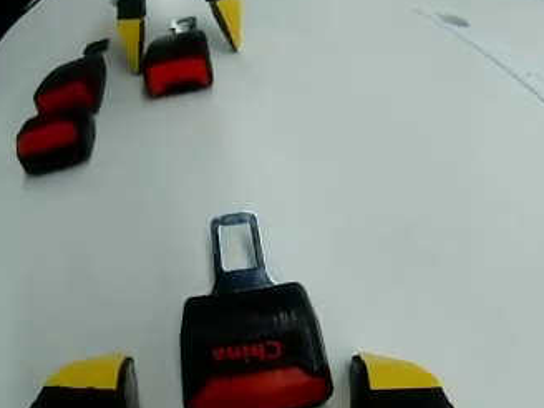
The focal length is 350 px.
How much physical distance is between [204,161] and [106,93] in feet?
0.433

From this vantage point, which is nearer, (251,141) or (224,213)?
(224,213)

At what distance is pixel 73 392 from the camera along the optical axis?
7.4cm

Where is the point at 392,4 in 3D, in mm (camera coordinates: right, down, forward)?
(161, -253, 378)

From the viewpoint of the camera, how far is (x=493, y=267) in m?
0.151

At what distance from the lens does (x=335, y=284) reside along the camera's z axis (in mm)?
151

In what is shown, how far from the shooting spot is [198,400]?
0.312ft

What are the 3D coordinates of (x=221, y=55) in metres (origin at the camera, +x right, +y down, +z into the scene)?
(-0.042, -0.130, 0.286)

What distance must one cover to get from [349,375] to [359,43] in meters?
0.279

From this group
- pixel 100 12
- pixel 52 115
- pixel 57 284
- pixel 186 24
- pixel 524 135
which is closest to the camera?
pixel 57 284

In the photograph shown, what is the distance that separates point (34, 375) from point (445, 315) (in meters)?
0.189

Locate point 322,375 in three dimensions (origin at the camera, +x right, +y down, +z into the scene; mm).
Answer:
(18, 55, 103)

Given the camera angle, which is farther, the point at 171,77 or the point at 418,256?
the point at 171,77

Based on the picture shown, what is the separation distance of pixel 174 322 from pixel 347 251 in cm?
8.4

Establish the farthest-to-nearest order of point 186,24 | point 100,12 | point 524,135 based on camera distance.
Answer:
point 100,12
point 186,24
point 524,135

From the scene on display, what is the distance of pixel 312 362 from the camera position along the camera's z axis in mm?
105

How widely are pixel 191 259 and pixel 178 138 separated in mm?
90

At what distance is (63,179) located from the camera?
19.7 cm

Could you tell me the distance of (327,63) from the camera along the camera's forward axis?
27.0 centimetres

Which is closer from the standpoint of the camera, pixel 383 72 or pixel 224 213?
pixel 224 213

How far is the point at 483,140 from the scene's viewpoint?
0.211 metres

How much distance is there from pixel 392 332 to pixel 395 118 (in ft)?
0.476

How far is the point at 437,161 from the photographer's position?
197 millimetres
